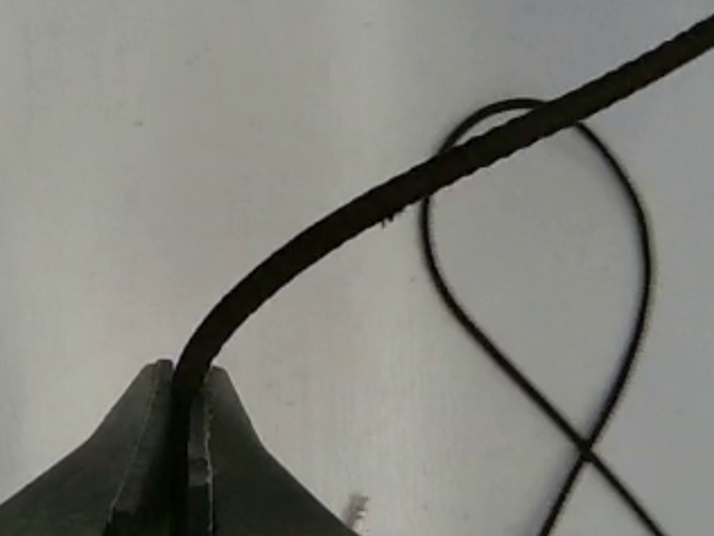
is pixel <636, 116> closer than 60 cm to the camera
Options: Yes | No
Yes
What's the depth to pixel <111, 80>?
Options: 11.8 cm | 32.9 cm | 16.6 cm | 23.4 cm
32.9 cm
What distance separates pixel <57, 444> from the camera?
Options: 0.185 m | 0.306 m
0.306 m
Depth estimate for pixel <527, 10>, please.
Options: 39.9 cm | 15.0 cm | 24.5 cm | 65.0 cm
39.9 cm
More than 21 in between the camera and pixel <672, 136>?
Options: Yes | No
No
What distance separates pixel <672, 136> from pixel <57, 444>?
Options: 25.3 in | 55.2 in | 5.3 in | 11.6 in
11.6 in
